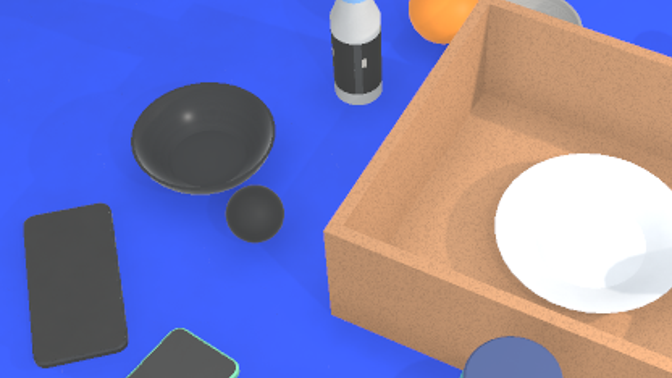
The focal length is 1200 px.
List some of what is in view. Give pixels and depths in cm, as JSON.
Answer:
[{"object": "plate", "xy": [593, 233], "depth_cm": 105.1}, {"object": "ball", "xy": [254, 214], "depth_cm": 103.5}]

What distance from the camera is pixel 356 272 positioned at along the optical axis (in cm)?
94.9

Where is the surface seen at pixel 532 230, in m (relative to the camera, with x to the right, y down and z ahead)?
(0.174, 0.037, 1.055)

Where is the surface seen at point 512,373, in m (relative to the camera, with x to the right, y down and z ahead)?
(0.121, 0.127, 0.815)

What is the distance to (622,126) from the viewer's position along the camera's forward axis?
3.621 feet

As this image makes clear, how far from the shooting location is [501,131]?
113.5cm

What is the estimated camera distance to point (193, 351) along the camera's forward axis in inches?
39.28

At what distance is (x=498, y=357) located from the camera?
0.823 m

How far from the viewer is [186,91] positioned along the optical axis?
44.94 inches

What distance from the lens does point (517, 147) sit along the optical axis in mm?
1122

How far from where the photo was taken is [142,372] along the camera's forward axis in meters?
0.988
